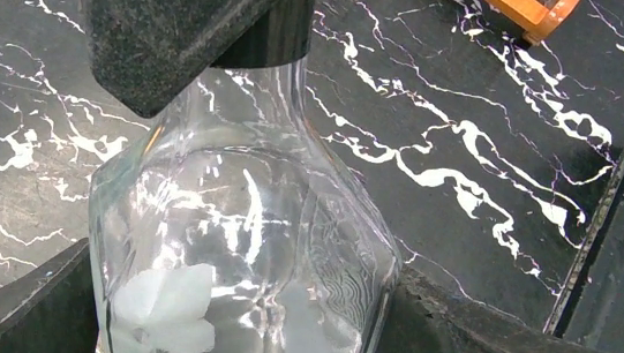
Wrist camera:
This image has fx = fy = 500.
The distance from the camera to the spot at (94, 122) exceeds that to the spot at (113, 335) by 0.197 metres.
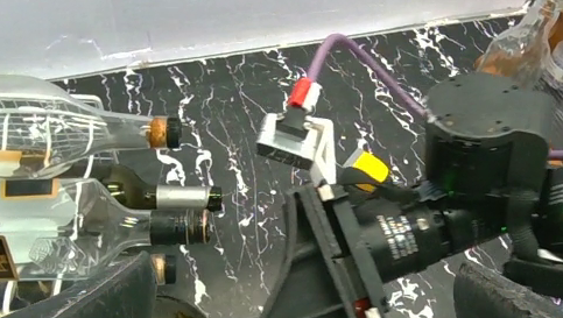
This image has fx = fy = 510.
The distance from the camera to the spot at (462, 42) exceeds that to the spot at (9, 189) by 0.466 metres.
